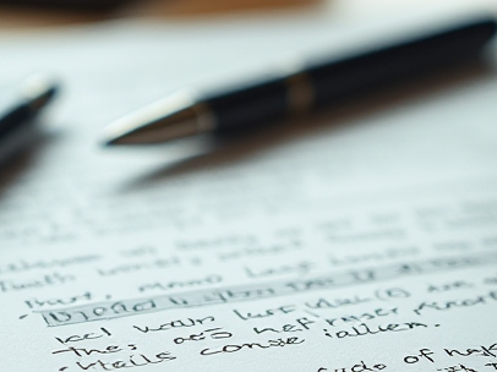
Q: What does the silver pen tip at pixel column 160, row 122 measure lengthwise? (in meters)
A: ~0.031m
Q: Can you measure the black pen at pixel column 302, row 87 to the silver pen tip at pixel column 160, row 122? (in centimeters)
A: ~6.0cm
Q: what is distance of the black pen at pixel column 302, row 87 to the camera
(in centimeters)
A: ~59.6cm
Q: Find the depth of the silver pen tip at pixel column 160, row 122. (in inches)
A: ~21.8in
